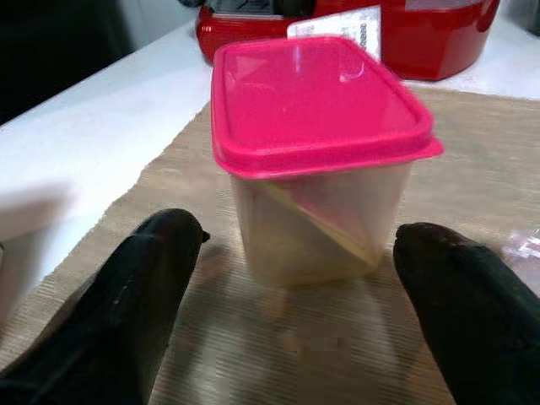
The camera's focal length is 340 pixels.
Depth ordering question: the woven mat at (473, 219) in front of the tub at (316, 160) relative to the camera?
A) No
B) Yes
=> A) No
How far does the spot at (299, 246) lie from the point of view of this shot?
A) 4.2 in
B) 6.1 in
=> A) 4.2 in
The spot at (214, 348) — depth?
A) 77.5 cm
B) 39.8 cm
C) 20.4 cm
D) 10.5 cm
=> D) 10.5 cm
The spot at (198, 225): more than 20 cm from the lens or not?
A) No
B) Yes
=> A) No
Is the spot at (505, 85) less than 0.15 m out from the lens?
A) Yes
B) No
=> B) No
